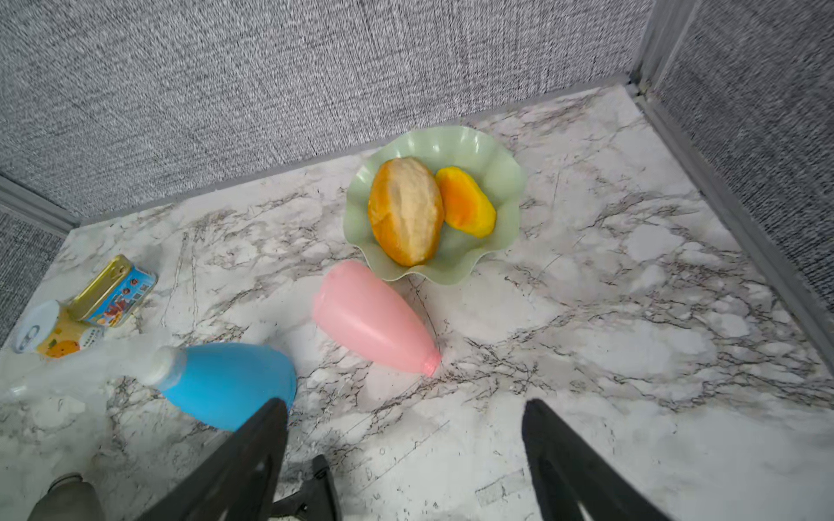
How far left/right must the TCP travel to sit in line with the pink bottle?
3.9 cm to the left
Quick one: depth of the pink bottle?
~29.8 cm
